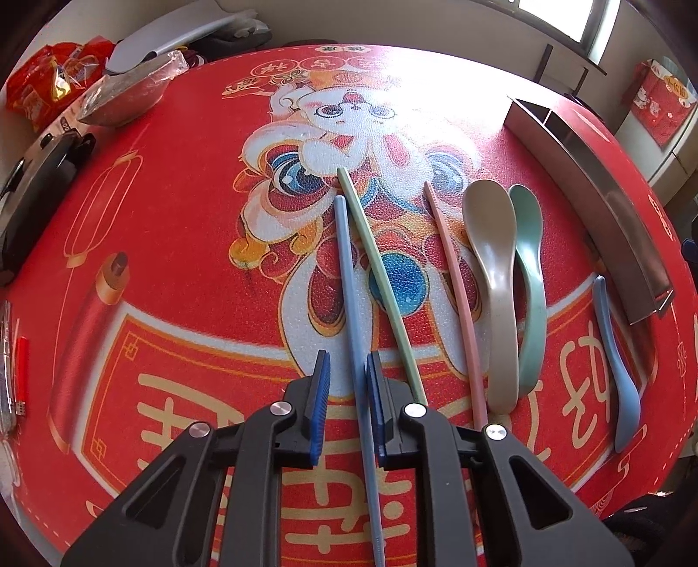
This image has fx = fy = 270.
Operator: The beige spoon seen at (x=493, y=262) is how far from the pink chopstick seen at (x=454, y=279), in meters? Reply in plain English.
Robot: Measured in 3D, the distance from the pink chopstick seen at (x=454, y=279) to the beige spoon seen at (x=493, y=262) is 0.028 metres.
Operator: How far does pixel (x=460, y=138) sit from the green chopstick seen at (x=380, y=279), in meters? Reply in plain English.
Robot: The green chopstick seen at (x=380, y=279) and pixel (x=460, y=138) sit about 0.185 metres from each other.
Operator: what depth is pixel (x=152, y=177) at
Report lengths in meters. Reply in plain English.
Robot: Pixel (x=152, y=177) sits 0.188 metres from the camera.
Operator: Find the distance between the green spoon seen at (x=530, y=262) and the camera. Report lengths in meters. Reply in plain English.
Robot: The estimated depth of the green spoon seen at (x=530, y=262) from the camera is 0.141 metres.
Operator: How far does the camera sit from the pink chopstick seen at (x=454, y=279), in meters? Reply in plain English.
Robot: Along the camera's viewing axis, the pink chopstick seen at (x=454, y=279) is 0.147 metres out.
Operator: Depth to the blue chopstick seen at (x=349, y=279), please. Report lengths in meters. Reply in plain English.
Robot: From the lens, the blue chopstick seen at (x=349, y=279) is about 0.146 metres away.
